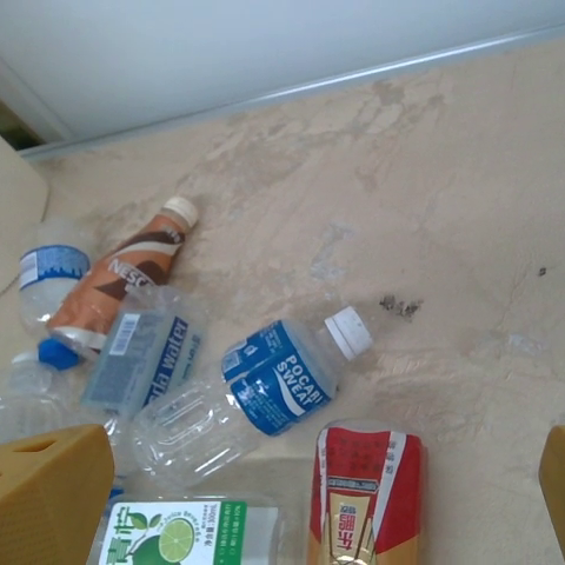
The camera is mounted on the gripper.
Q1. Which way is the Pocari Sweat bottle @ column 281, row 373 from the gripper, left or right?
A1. left

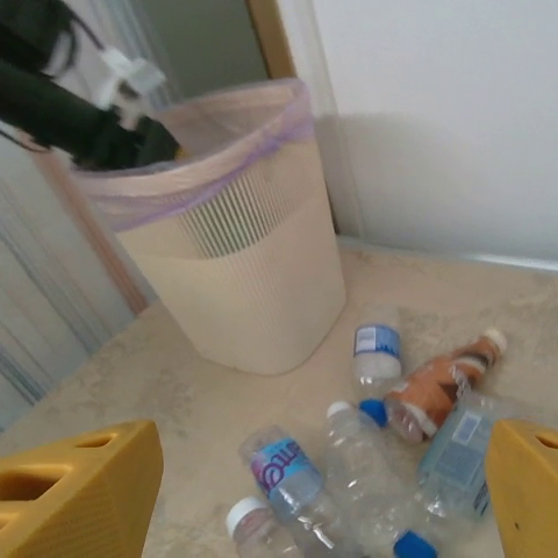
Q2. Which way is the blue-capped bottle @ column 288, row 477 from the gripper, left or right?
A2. left

